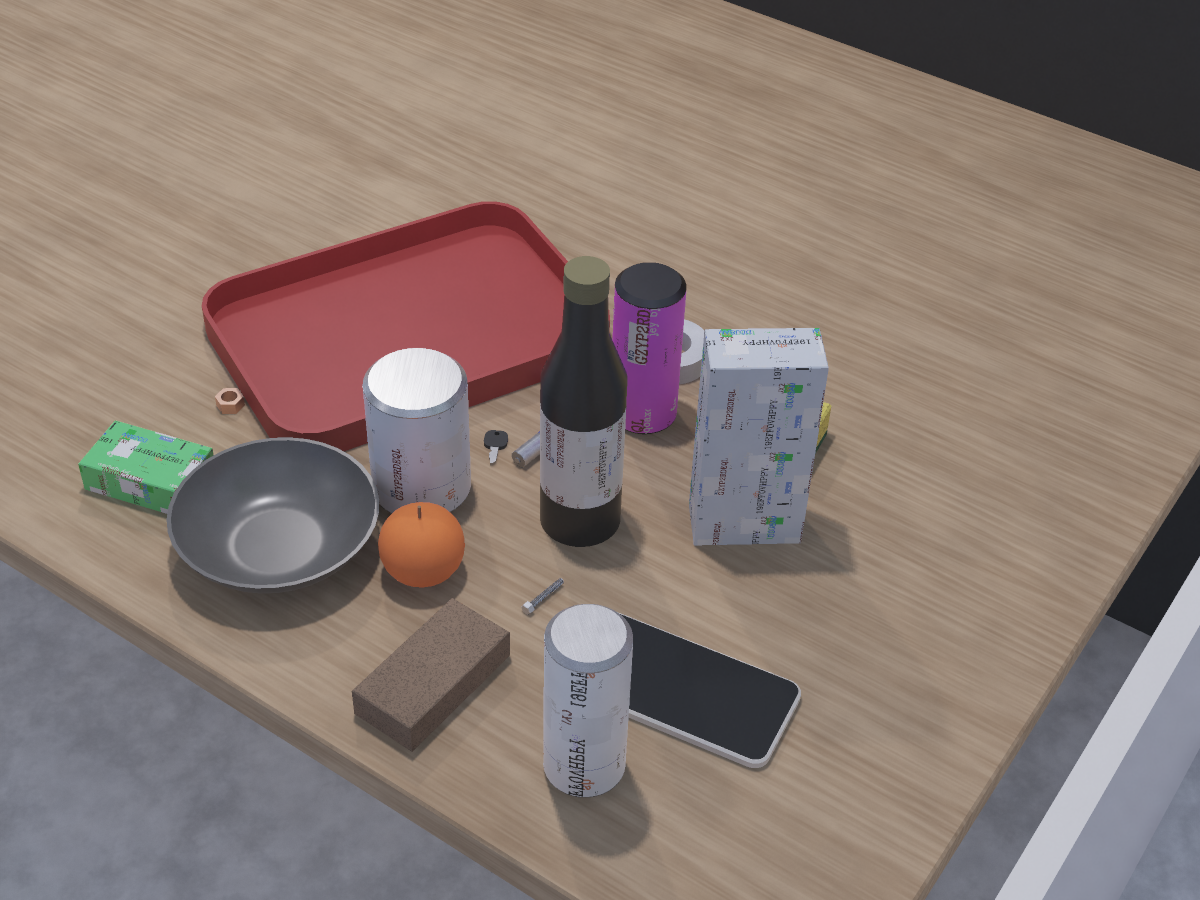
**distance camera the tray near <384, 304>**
approx. 1.44 m

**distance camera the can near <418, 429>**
approx. 1.19 m

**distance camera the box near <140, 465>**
approx. 1.26 m

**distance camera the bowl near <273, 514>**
approx. 1.26 m

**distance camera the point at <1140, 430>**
approx. 1.35 m

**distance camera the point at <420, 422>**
approx. 1.19 m

